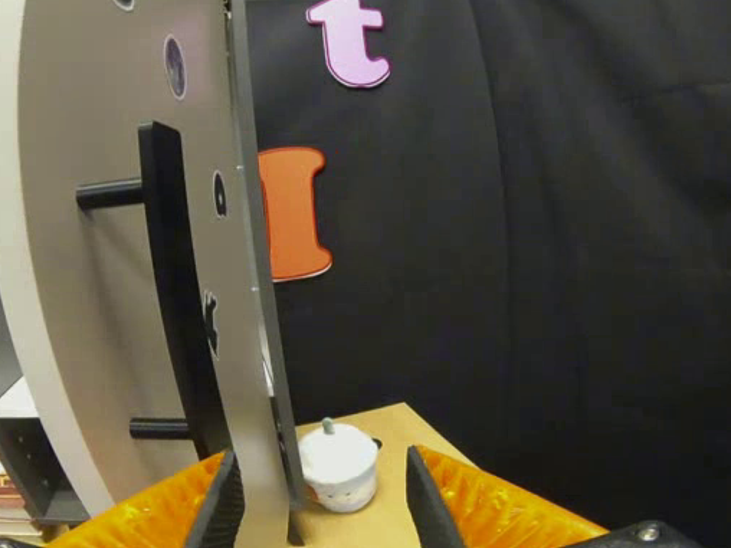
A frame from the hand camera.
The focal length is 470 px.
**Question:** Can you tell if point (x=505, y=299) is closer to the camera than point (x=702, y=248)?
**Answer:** Nope.

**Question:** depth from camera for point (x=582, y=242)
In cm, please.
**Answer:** About 92.5 centimeters.

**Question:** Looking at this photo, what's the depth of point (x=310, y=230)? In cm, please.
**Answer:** About 88.2 centimeters.

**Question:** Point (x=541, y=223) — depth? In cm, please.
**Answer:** About 100.6 centimeters.

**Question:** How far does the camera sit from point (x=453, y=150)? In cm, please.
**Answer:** About 97.0 centimeters.

